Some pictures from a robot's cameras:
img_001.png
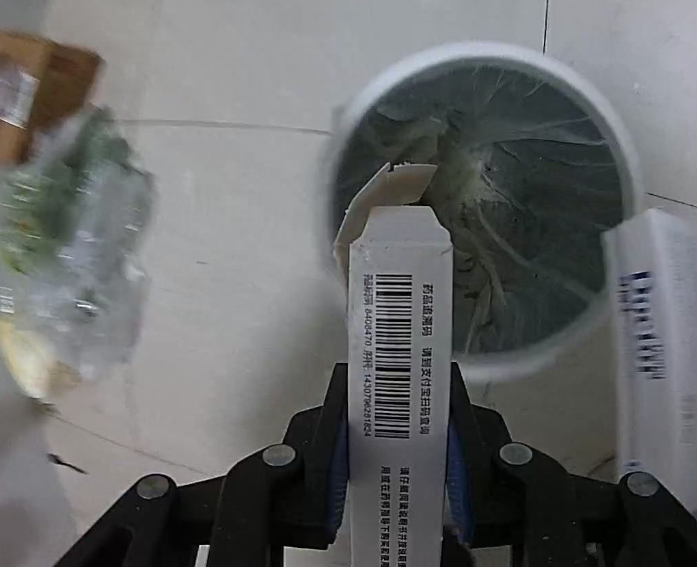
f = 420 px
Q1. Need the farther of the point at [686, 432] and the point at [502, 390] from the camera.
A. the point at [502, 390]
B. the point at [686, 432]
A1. A

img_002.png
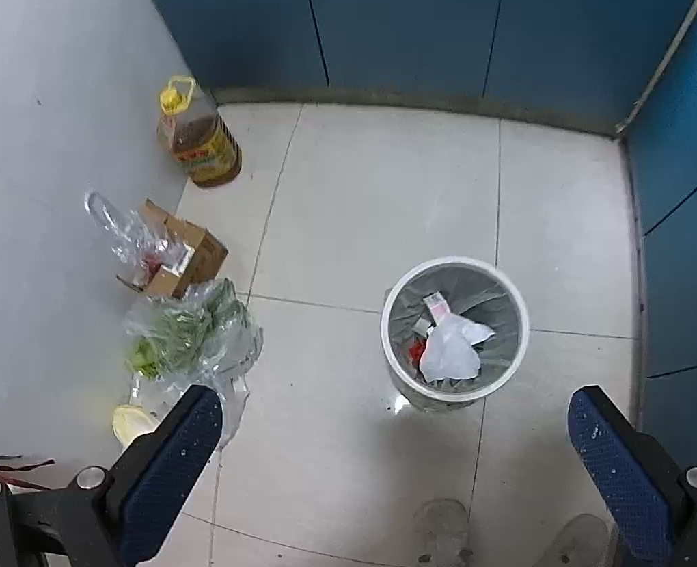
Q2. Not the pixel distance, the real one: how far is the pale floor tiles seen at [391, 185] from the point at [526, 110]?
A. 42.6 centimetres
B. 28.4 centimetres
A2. A

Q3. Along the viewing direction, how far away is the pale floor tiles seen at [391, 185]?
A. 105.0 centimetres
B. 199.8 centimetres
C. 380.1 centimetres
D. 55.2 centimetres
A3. A

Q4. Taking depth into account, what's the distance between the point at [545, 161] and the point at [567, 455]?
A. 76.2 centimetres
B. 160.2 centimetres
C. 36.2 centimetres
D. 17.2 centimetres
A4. A

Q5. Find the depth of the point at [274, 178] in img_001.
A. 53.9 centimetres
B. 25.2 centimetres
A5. A

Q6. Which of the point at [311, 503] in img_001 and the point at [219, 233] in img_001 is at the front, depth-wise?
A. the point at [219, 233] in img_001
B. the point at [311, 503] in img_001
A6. B

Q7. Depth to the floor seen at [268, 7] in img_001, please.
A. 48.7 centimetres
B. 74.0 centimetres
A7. A

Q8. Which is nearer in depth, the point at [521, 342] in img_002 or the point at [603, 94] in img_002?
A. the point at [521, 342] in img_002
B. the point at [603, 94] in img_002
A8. A

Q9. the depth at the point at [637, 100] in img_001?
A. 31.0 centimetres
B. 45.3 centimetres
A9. B

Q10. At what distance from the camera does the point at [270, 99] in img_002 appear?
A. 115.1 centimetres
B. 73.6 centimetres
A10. A

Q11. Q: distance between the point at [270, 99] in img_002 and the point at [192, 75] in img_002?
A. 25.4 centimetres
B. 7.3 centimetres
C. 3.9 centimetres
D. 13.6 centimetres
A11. A

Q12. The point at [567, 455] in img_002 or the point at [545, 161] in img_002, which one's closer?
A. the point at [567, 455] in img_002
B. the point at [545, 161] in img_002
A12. A

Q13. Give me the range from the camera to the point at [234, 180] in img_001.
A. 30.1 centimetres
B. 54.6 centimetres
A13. B

